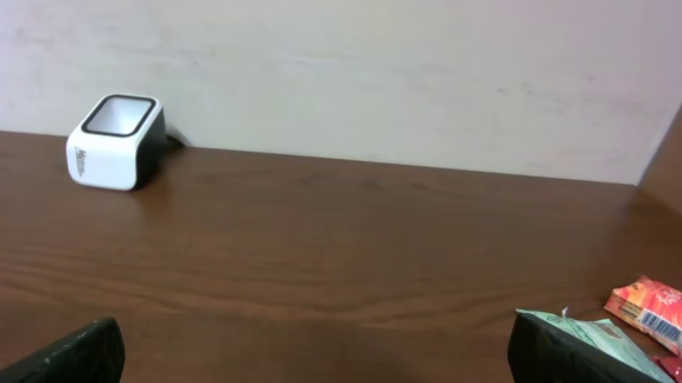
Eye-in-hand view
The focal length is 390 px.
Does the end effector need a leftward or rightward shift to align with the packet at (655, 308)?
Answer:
right
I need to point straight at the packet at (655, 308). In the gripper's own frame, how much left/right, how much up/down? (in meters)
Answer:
0.302 meters right, 0.146 meters down.
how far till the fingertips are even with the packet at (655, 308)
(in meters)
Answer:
Roughly 0.200 meters.
